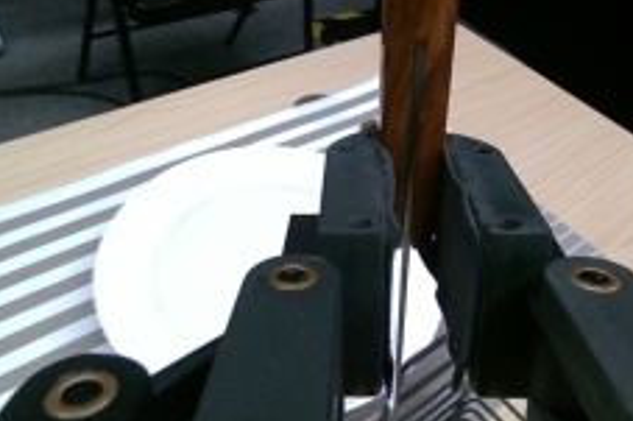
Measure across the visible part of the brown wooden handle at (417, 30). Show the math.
True span: about 1.0 cm
Opposite edges: (384, 29), (453, 33)
Span in pixels = sqrt((453 - 384)^2 + (33 - 29)^2) = 69 px
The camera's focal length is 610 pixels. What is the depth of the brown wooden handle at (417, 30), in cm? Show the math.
Distance = focal length * true span / span in pixels = 610 * 1.0 / 69 = 8.8 cm
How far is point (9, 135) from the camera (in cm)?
139.8
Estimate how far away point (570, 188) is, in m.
0.515
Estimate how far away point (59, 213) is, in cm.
42.0
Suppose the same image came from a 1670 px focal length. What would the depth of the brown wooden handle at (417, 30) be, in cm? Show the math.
Distance = focal length * true span / span in pixels = 1670 * 1.0 / 69 = 24.2 cm
